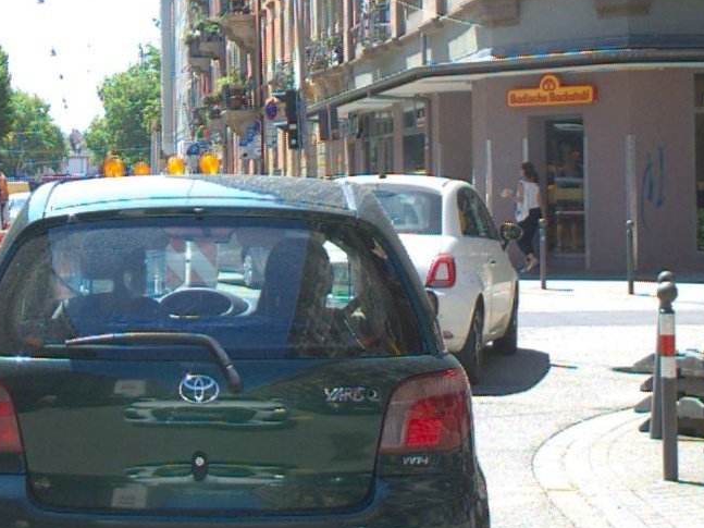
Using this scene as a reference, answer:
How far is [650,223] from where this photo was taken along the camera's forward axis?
28043 mm

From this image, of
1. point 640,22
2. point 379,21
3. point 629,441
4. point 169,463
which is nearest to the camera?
point 169,463

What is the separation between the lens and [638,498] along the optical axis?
28.1 ft

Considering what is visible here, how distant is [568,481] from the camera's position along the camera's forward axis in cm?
912

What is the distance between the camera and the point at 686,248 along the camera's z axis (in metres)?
28.1

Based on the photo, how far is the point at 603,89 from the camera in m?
28.1

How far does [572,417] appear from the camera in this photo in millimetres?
11779

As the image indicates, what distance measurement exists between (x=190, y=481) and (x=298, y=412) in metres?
0.33

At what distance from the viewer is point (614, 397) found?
12.7 metres

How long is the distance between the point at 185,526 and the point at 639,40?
79.6 feet

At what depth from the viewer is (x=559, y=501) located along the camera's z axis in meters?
8.53

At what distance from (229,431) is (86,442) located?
38cm

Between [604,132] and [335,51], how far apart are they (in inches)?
721

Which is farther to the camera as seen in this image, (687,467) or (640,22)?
(640,22)

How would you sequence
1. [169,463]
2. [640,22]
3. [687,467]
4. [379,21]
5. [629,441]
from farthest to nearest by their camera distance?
1. [379,21]
2. [640,22]
3. [629,441]
4. [687,467]
5. [169,463]

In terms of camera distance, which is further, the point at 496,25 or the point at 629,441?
the point at 496,25

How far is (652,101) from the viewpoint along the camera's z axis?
1102 inches

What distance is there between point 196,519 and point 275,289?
4.33 feet

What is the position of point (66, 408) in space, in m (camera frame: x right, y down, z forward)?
(-0.75, 0.37, 4.61)

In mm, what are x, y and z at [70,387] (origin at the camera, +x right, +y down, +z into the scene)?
(-742, 311, 4604)

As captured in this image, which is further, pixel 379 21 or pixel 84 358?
pixel 379 21

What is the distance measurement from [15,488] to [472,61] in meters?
24.1

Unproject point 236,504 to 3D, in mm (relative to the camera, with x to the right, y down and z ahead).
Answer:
(-301, 594, 4585)
